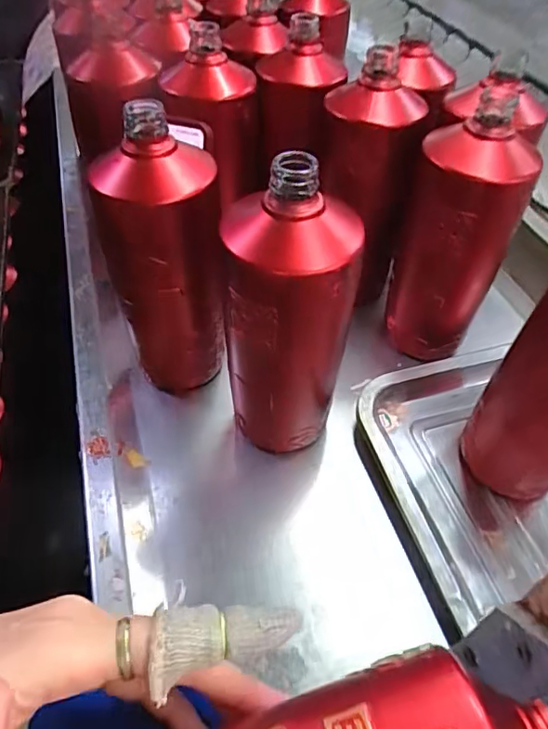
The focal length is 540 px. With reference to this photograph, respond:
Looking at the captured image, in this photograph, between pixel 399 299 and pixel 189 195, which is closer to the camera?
pixel 189 195

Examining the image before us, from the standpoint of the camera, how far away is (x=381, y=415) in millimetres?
437

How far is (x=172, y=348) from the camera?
1.368 ft

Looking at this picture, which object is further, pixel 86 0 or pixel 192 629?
pixel 86 0

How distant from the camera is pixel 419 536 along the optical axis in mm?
357

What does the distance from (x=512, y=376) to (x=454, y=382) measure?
106 mm

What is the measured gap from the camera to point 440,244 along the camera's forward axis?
0.414 metres

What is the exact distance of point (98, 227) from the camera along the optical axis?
33.3 cm

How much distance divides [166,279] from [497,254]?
24.9 centimetres

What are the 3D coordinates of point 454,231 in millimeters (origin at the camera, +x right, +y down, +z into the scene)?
(133, -98, 400)

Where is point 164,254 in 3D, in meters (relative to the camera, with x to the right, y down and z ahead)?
(-0.068, -0.069, 0.340)

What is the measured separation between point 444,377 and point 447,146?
179 mm

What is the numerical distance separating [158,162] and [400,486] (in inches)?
10.47

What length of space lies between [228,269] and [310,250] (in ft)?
0.291

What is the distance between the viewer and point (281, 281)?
28.7 cm

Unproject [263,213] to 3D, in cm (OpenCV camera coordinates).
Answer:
(-0.6, -8.3, 29.8)

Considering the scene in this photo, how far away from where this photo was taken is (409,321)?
47.0 cm

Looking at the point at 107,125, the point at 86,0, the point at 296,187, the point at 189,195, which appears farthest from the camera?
the point at 107,125

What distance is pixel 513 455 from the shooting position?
36.7cm

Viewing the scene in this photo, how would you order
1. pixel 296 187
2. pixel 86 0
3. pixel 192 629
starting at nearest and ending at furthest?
1. pixel 192 629
2. pixel 296 187
3. pixel 86 0

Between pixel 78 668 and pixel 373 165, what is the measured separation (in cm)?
38.9

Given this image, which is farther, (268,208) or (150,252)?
(150,252)

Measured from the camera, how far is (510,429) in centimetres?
36.2
